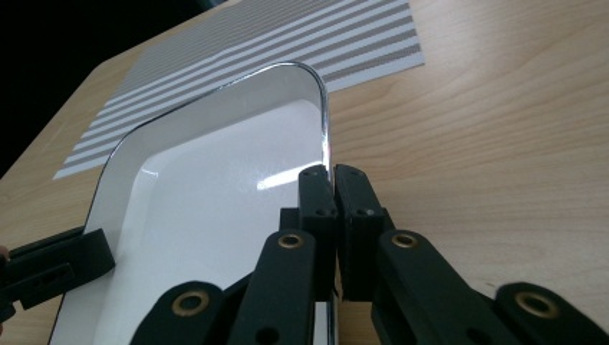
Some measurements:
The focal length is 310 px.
Q: For pixel <214, 190> and pixel <49, 250>, which is farther from the camera?
A: pixel <214, 190>
Q: Order pixel <132, 71> and pixel <480, 132> by distance to the camera: which is closest?
A: pixel <480, 132>
Q: how far away is pixel <497, 252> from the camera in this shot
(Unit: cm) Leave out the unit.
A: 13.2
Q: Depth reading at pixel <188, 65>? (Unit: cm) Leave out the unit.
A: 41.8
Q: Kindly provide the distance between pixel <188, 65> and pixel <214, 190>. (Unit: cm) Leave out the unit.
A: 30.0
Q: What's the depth of pixel <546, 94> in this frame? (Unit: cm) Leave out the unit.
A: 16.6
